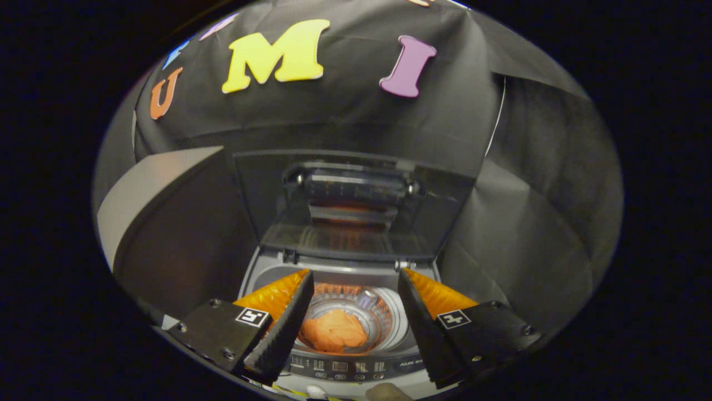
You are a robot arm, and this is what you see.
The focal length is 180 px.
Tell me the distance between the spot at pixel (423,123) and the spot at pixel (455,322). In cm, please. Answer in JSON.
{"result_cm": 59.2}
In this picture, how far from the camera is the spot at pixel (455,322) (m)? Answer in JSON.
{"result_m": 0.063}
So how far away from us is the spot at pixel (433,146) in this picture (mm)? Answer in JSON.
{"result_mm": 535}
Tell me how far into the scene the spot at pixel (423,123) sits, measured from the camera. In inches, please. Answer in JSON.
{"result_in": 19.7}
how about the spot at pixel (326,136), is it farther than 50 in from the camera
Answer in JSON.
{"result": false}
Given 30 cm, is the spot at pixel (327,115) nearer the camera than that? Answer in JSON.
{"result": false}
